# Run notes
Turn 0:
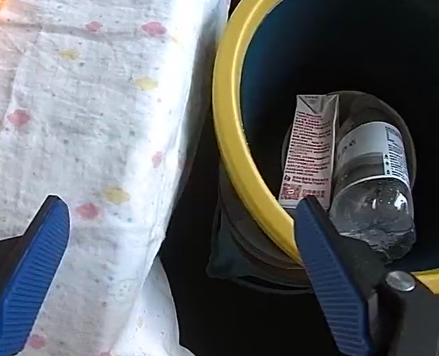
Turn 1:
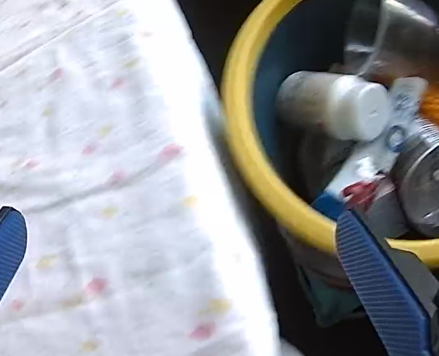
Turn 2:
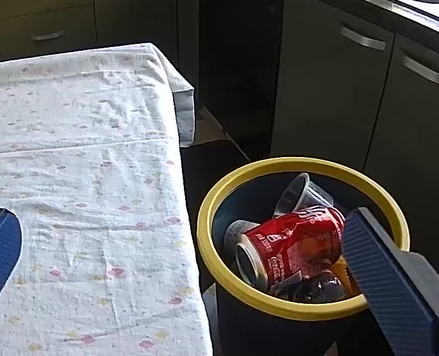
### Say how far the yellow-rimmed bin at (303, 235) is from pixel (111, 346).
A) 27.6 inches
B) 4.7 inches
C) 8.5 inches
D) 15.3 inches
C)

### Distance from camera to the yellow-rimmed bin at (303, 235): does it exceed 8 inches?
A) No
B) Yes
B)

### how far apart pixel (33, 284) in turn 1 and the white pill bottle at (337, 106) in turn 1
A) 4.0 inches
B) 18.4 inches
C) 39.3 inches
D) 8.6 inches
D)

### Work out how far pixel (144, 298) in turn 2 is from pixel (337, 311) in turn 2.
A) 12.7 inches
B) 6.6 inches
B)

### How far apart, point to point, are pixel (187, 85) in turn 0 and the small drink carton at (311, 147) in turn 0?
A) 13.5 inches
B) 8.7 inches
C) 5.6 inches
C)

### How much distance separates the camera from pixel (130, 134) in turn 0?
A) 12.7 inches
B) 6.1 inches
B)

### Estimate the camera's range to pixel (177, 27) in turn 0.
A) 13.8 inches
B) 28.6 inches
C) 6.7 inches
C)

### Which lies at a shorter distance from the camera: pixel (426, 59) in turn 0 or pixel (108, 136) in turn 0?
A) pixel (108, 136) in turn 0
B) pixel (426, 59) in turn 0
A)

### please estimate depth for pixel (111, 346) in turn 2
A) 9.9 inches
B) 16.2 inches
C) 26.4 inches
A)

